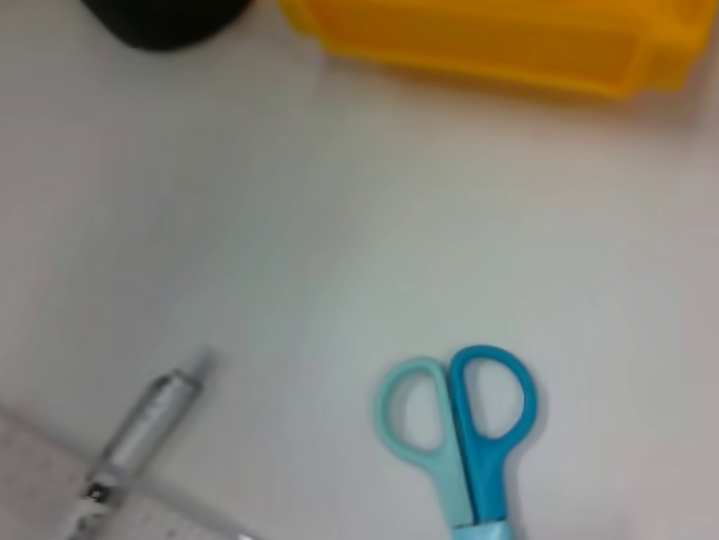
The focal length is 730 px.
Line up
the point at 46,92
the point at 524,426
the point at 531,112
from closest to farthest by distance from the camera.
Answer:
the point at 524,426, the point at 531,112, the point at 46,92

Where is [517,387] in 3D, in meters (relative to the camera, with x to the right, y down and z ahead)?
(0.052, 0.039, 0.240)

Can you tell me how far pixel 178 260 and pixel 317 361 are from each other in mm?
69

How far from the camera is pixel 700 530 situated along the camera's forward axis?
216 millimetres

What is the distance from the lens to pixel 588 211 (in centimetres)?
25.2

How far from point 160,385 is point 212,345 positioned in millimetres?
22

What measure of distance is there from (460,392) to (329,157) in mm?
104

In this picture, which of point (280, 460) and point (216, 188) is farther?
point (216, 188)

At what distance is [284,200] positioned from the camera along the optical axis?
11.01 inches

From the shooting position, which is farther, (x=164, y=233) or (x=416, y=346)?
(x=164, y=233)

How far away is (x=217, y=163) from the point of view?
11.49 inches

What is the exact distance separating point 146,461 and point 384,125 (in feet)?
0.49

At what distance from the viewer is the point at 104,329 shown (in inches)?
11.01

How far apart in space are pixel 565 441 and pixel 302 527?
0.292 feet

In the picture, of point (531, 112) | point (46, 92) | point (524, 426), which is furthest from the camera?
point (46, 92)

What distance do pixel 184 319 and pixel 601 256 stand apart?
15.0 centimetres

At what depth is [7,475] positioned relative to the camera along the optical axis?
0.881 feet

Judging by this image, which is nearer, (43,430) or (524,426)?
(524,426)

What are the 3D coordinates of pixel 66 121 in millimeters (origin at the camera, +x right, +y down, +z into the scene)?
(-123, -62, 315)

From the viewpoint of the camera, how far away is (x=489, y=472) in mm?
228

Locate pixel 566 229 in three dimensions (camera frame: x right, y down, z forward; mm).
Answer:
(71, -14, 252)

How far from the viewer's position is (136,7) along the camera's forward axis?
291 mm

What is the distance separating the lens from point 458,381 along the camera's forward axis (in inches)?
9.40
